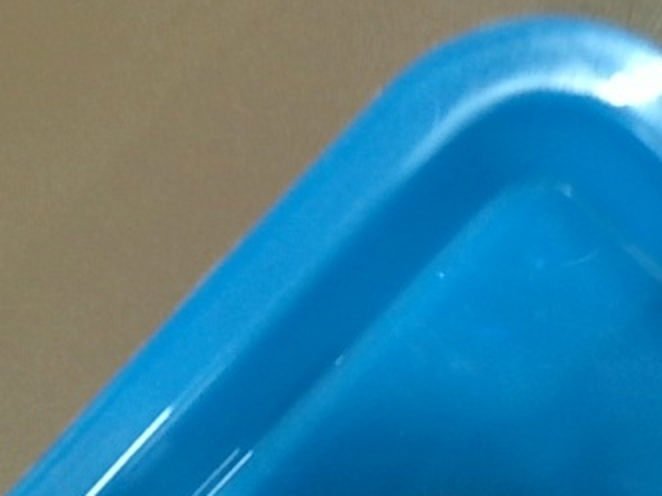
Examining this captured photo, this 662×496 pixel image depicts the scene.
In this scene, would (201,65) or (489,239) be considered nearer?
(489,239)

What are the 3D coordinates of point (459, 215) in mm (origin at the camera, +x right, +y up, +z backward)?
(26, 7, -154)

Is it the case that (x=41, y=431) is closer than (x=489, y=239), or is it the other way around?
(x=489, y=239)

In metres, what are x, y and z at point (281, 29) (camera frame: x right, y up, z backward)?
(-0.010, 0.047, -0.177)

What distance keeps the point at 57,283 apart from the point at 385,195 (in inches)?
3.50

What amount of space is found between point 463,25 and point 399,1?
0.015 metres

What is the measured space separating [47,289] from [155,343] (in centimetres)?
5.6

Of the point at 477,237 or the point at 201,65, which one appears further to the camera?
the point at 201,65

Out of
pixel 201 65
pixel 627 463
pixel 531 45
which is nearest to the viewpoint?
pixel 531 45

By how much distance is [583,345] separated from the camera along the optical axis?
155 millimetres

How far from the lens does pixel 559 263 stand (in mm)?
157

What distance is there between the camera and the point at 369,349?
165 mm

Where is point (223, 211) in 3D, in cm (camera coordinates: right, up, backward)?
(-2.3, 0.8, -17.7)

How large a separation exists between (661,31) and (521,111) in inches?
1.86

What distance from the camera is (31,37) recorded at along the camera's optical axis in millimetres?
190

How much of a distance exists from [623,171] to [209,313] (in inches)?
3.11

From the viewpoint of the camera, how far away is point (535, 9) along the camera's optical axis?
0.538ft

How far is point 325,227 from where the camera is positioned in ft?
0.444

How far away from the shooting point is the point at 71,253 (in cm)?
18.5

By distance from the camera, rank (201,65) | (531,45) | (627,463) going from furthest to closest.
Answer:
(201,65), (627,463), (531,45)

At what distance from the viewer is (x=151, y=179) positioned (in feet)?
0.596

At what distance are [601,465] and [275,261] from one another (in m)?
0.080

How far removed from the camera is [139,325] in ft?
0.591
